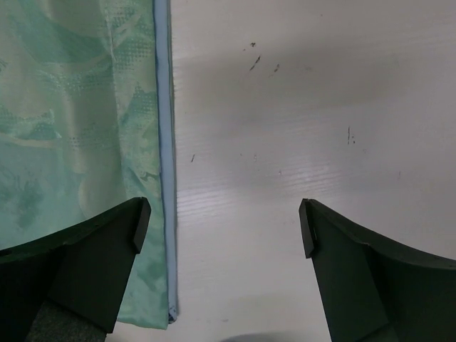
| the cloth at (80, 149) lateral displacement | 10.5 centimetres to the left. |
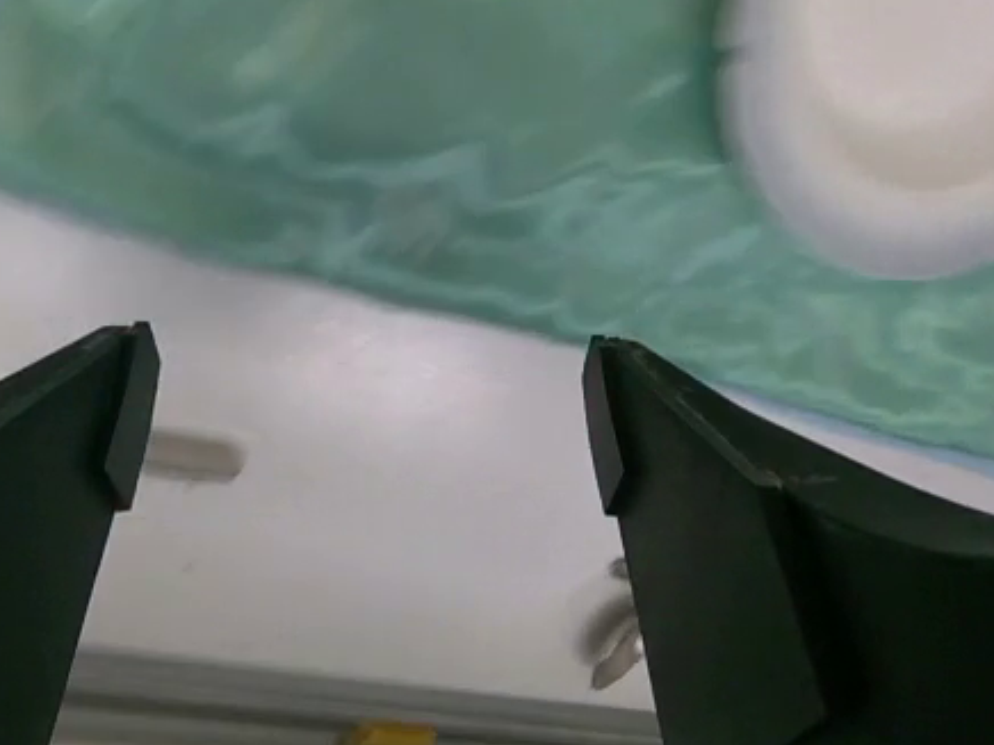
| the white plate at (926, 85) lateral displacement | 19.4 centimetres to the right. |
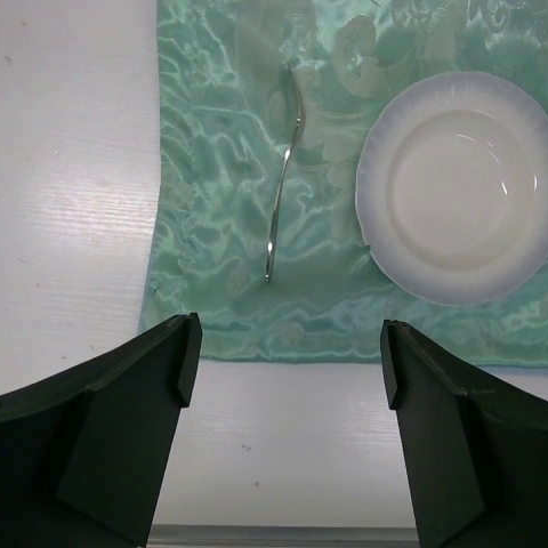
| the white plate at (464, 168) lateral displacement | 15.5 centimetres to the right. |
